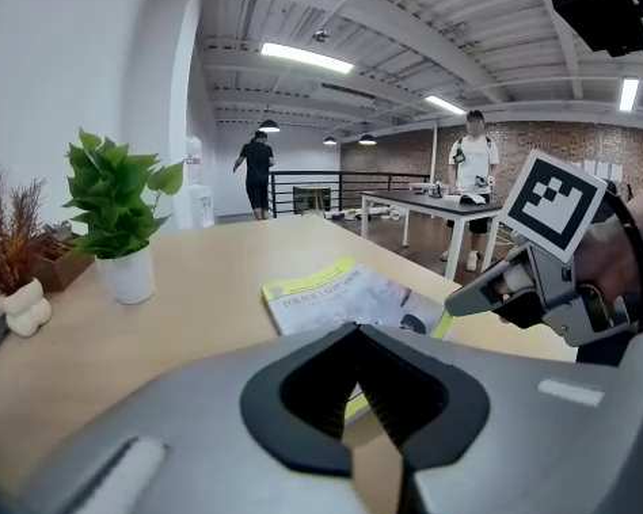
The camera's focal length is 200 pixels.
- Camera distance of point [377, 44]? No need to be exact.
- That's 192 centimetres.
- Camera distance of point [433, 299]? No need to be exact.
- That's 34 centimetres.
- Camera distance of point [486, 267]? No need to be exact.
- That's 159 centimetres.
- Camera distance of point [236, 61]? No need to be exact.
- That's 226 centimetres.
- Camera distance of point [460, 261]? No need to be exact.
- That's 210 centimetres.
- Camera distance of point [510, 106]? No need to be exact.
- That's 230 centimetres.
